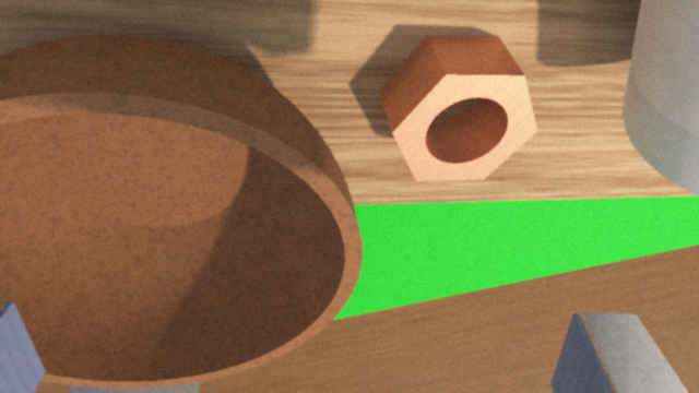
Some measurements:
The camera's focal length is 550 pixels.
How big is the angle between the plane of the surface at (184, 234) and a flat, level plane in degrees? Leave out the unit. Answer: 41
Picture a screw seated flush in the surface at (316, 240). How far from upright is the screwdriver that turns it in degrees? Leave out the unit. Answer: 72
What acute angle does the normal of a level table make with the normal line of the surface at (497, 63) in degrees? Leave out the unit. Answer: 90
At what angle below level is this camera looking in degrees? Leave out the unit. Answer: 43
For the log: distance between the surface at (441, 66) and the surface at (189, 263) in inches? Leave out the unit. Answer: 4
